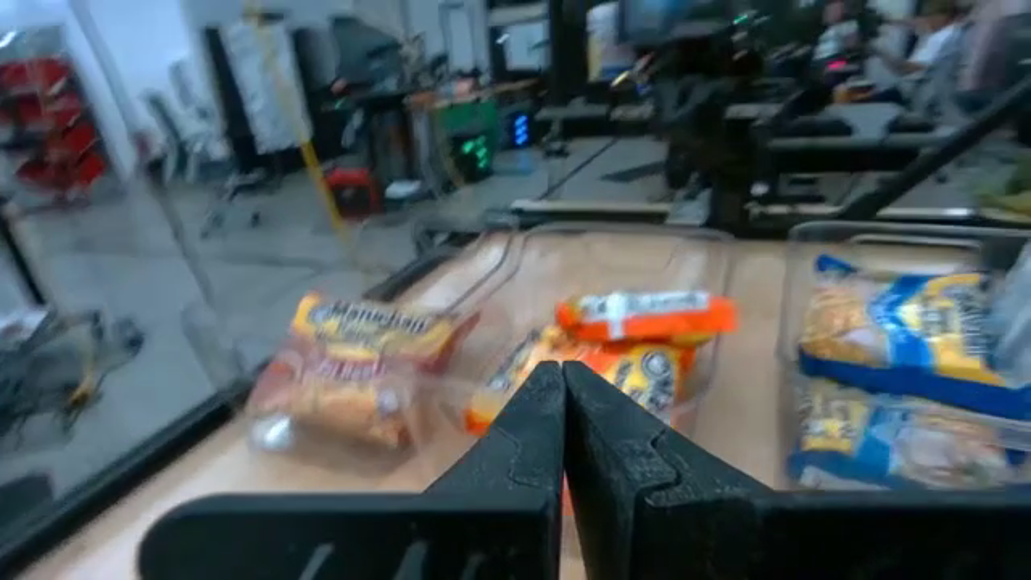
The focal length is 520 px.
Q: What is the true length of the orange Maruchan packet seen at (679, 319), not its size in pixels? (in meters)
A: About 0.112 m.
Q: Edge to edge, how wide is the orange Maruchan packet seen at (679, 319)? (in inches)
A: 1.2 in
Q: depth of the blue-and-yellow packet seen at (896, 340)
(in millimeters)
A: Roughly 319 mm.
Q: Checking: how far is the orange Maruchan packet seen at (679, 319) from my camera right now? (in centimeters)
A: I'd estimate 32.6 cm.
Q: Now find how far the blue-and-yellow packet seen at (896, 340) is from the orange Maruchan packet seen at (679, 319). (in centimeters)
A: Roughly 13.4 cm.
